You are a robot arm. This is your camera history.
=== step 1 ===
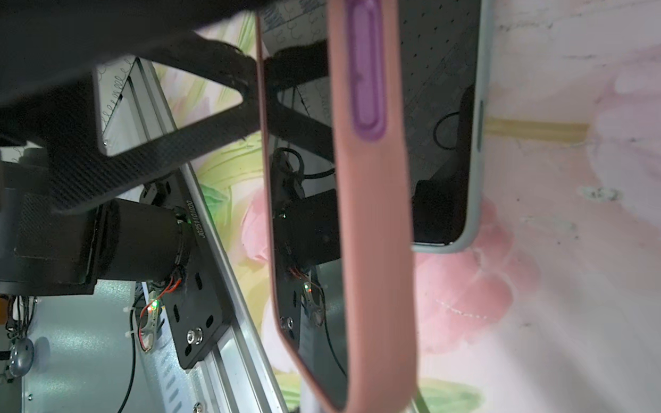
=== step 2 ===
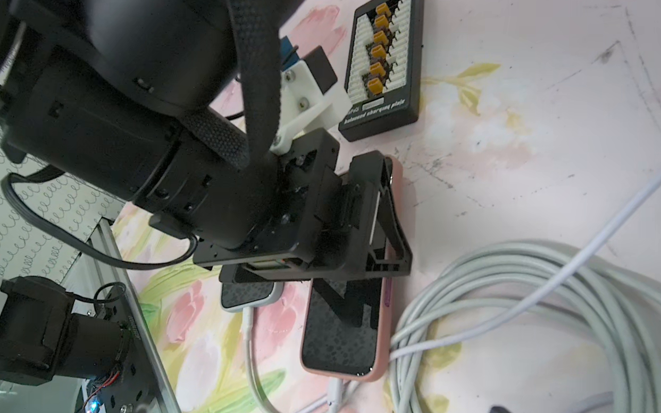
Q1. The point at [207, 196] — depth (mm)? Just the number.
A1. 165

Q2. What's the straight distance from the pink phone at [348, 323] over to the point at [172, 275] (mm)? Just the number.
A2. 285

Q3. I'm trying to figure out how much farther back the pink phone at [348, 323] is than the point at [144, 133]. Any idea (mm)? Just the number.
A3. 83

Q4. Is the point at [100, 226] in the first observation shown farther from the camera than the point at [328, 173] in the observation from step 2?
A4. Yes.

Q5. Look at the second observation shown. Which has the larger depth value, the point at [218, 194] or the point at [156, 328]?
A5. point at [156, 328]

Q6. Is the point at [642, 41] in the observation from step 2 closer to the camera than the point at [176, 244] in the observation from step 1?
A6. Yes.

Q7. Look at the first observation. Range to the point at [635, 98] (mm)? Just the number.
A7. 138

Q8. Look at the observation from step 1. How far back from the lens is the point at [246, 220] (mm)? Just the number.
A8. 272

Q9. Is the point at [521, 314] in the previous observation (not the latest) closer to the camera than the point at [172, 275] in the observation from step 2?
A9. Yes.

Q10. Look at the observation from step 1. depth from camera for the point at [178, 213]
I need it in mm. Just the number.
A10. 315

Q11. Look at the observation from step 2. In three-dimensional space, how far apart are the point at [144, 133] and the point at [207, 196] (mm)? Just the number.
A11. 37

